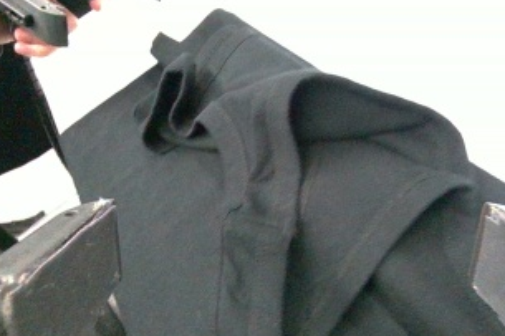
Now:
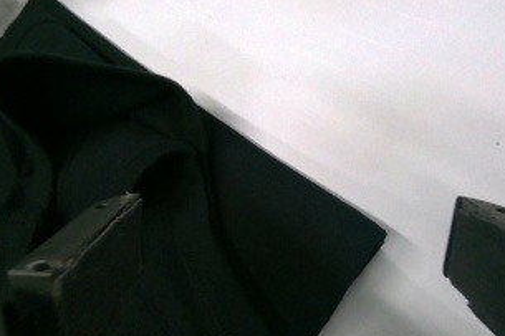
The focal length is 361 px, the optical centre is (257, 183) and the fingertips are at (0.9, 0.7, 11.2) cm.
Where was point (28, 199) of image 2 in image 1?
[270, 205]
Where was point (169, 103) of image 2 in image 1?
[421, 133]
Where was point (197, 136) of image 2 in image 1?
[467, 171]
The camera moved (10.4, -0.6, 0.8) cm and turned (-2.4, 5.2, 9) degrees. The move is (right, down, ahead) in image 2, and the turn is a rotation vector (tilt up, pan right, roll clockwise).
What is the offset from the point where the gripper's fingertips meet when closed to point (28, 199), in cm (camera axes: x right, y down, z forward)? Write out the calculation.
In image 1: (270, 205)
Lens distortion: small
With the camera's turn undone = (270, 205) rotated by (2.4, -5.2, -9) degrees = (239, 190)
Parallax in x = 239 - 28 = 211 px
Pixels from centre = 239 - 257 = -18 px
Depth = (focal length · move right - pixels from centre · move ahead) / parallax = (361 · 10.4 - (-18) · 0.8) / 211 = (3754.4 - (-14.4)) / 211 = 3768.8 / 211 = 17.9 cm
Right of the camera = (x - centre x) · depth / focal length = (28 - 257) · 17.9 / 361 = -11.4 cm
Down from the camera = (y - centre y) · depth / focal length = (199 - 183) · 17.9 / 361 = 0.8 cm
From the fingertips = (right, down, depth) - fingertips = (-11.4, 0.8, 17.9) - (0.9, 0.7, 11.2) = (-12.3, 0.1, 6.7) cm
Between the fingers? no
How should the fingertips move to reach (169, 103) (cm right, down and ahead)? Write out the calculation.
In image 1: (421, 133)
Lens distortion: small
With the camera's turn undone = (421, 133) rotated by (2.4, -5.2, -9) degrees = (374, 98)
Parallax in x = 374 - 169 = 205 px
Pixels from centre = 374 - 257 = 117 px
Depth = (focal length · move right - pixels from centre · move ahead) / parallax = (361 · 10.4 - 117 · 0.8) / 205 = (3754.4 - 93.6) / 205 = 3660.8 / 205 = 17.9 cm
Right of the camera = (x - centre x) · depth / focal length = (169 - 257) · 17.9 / 361 = -4.4 cm
Down from the camera = (y - centre y) · depth / focal length = (103 - 183) · 17.9 / 361 = -4.0 cm
From the fingertips = (right, down, depth) - fingertips = (-4.4, -4.0, 17.9) - (0.9, 0.7, 11.2) = (-5.3, -4.7, 6.7) cm
Between the fingers? no
